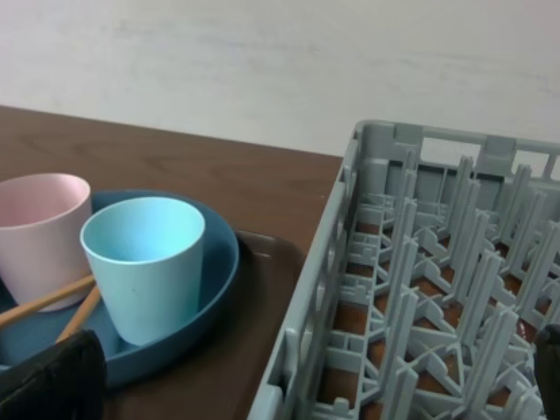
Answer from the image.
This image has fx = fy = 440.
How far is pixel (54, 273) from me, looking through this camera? Roughly 0.312 metres from the viewpoint.
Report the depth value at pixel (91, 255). Estimated at 0.260 metres.
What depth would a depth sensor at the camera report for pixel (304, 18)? Pixel (304, 18) sits about 0.537 metres away.
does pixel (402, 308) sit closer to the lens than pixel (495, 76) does yes
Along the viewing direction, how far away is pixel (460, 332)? About 0.306 metres.
